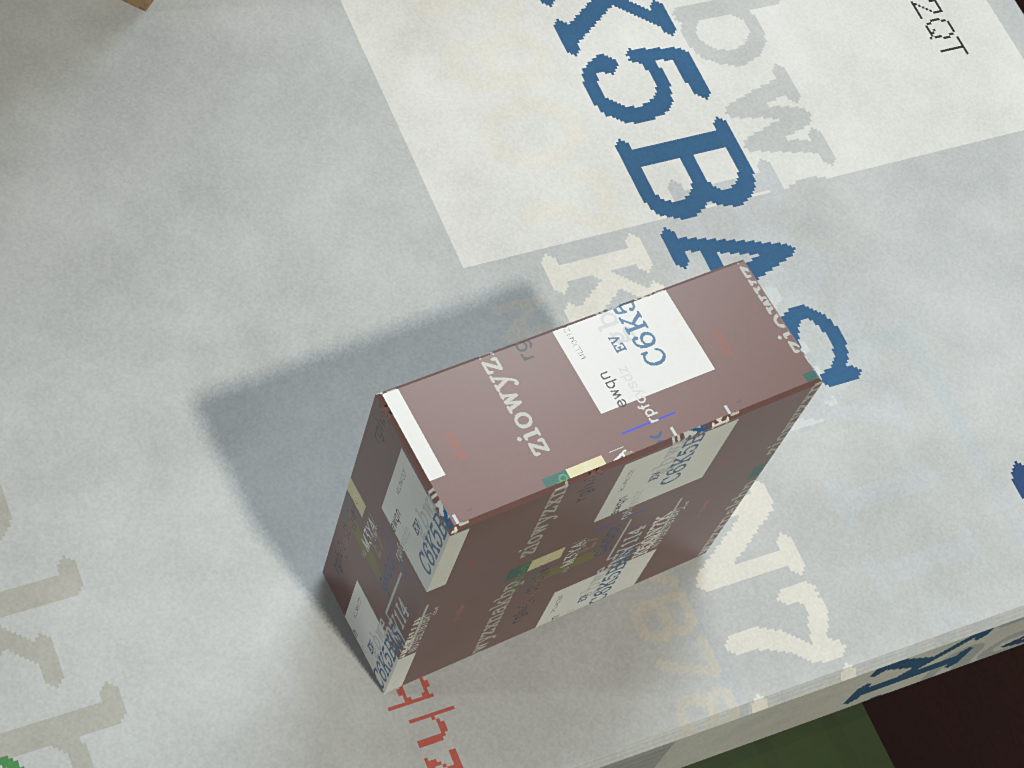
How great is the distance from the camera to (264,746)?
0.38 meters

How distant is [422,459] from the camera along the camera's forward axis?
33.1 cm

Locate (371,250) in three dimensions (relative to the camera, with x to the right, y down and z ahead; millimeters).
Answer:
(-31, -30, 441)

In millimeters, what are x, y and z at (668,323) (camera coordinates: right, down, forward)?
(28, -11, 355)

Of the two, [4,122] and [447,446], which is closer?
[447,446]

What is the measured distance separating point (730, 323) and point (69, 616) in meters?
0.14

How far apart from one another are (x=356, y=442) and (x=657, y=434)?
9.4 centimetres

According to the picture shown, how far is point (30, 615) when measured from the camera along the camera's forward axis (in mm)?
383

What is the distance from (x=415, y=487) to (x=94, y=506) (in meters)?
0.09

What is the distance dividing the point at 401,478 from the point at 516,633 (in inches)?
2.86

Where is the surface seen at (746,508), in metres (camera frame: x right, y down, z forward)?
(0.051, 0.027, 0.428)

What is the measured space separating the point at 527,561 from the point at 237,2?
0.18m

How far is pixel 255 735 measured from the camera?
38.0 cm

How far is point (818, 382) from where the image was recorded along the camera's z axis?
356 millimetres

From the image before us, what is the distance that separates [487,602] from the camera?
1.215 ft

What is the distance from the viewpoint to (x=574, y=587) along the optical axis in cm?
39.1

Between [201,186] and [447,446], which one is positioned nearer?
[447,446]

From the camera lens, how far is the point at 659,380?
348 millimetres

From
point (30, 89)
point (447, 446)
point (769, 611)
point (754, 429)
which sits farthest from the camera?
point (30, 89)

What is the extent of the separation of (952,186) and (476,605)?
18.7 cm

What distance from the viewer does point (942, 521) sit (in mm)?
436

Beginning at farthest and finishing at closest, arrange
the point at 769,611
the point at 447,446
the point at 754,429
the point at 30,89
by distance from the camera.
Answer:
the point at 30,89
the point at 769,611
the point at 754,429
the point at 447,446
